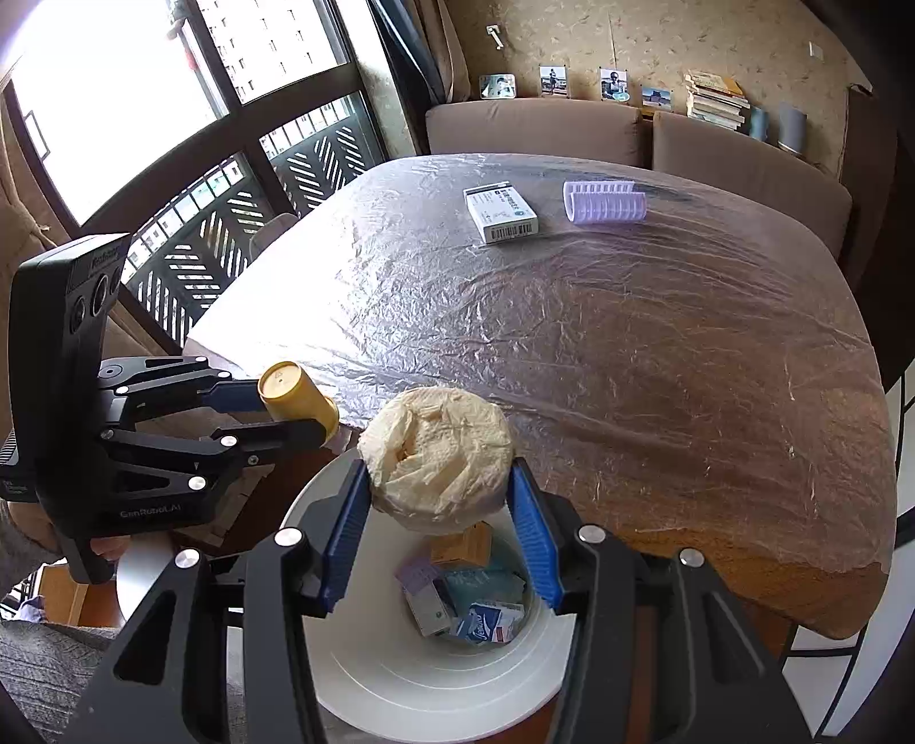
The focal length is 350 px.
**If you extend the line from the cup through the crumpled paper ball beyond the crumpled paper ball, does it keep heading left or right horizontally?**
right

**Putting the crumpled paper ball into the spot the cup currently occupies means moving it which way in the image, right or left?**
left

